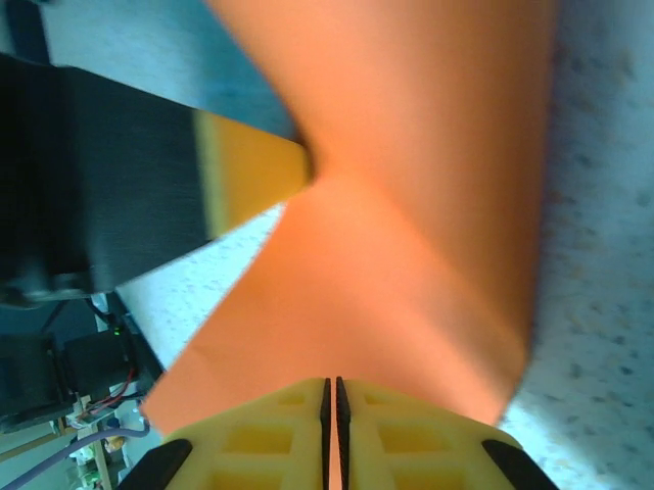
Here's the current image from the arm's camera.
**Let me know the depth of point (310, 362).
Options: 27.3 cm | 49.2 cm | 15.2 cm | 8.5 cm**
15.2 cm

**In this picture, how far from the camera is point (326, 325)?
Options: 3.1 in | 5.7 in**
5.7 in

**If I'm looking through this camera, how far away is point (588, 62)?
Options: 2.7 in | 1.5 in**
2.7 in

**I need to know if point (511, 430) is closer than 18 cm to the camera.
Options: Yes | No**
Yes

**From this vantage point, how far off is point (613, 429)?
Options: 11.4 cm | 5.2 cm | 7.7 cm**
7.7 cm

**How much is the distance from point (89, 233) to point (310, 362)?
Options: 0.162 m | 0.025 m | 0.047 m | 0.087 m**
0.087 m

